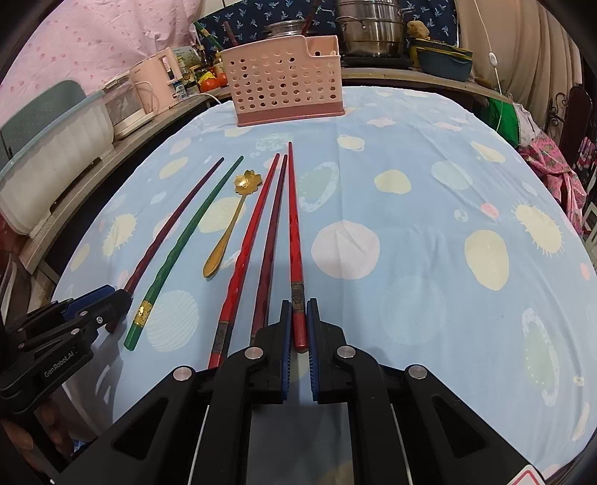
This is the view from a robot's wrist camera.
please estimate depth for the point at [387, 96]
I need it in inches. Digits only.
15.1

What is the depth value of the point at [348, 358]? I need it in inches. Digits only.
2.7

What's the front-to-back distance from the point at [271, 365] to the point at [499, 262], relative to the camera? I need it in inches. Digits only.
1.9

